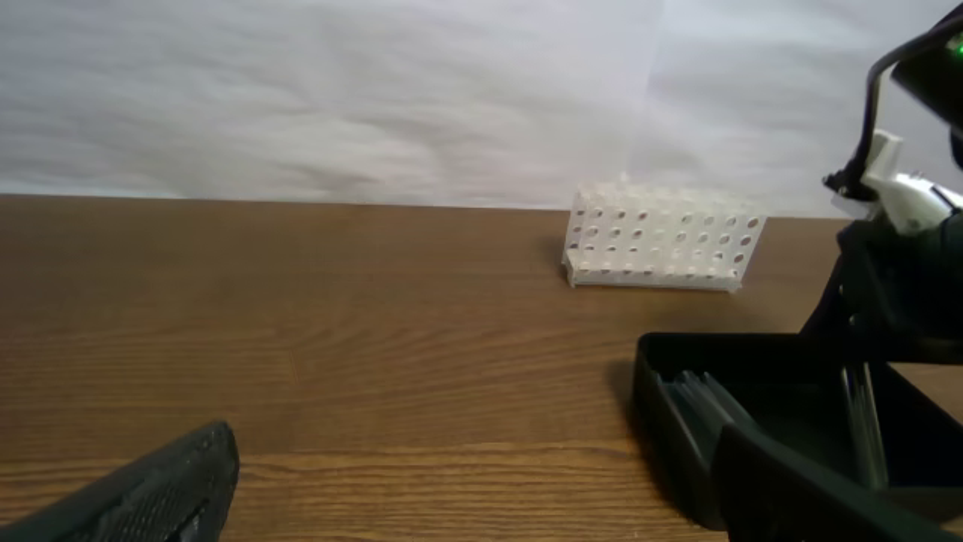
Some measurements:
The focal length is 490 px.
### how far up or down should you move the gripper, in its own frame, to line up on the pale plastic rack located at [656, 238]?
4.2 inches down.

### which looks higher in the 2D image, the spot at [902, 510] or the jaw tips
The jaw tips.

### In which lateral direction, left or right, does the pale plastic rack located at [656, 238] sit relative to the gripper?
Right.

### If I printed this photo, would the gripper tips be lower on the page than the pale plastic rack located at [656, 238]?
Yes.

